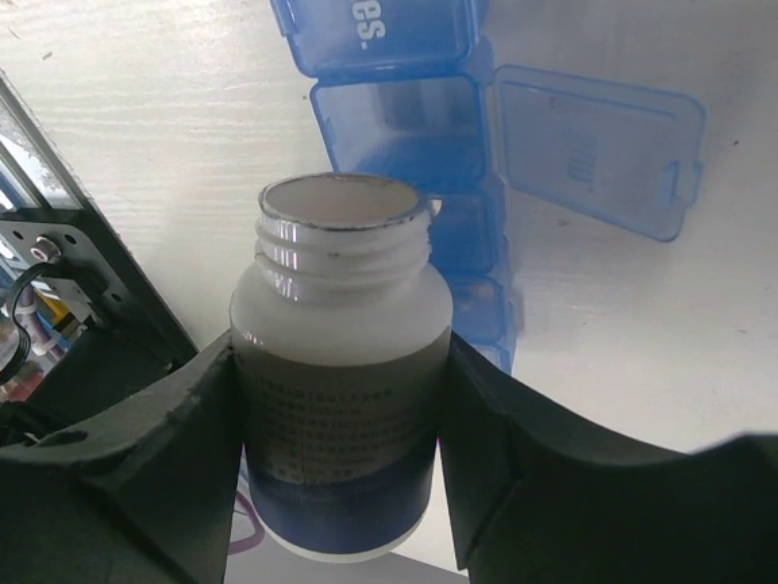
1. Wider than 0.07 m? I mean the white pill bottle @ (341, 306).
No.
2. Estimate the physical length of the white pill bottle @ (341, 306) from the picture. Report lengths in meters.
0.091 m.
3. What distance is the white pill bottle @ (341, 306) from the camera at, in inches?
4.0 in.
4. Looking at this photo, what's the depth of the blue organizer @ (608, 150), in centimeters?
11.1 cm.
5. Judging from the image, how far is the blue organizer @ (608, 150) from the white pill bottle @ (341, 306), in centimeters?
6.6 cm.
